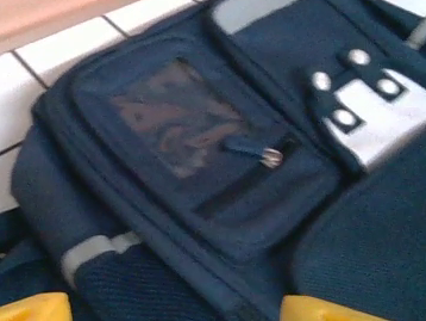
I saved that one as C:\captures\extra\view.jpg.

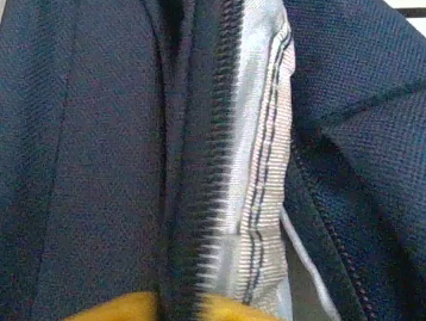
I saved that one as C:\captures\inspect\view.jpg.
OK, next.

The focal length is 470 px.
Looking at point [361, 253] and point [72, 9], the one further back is point [72, 9].
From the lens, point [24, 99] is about 0.124 meters away.
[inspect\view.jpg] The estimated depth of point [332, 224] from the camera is 0.112 meters.
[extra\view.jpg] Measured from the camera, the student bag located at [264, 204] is 0.286 meters away.
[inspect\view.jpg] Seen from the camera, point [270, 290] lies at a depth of 0.107 meters.
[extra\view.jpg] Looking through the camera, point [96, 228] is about 0.255 meters away.
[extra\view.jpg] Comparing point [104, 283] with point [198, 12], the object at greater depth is point [198, 12].
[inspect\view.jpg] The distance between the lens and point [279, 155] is 0.109 meters.
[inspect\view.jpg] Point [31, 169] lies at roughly 0.121 meters from the camera.
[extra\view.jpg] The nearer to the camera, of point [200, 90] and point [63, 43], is point [200, 90].
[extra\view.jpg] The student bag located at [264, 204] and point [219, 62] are 0.128 meters apart.
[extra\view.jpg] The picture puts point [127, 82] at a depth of 0.324 meters.
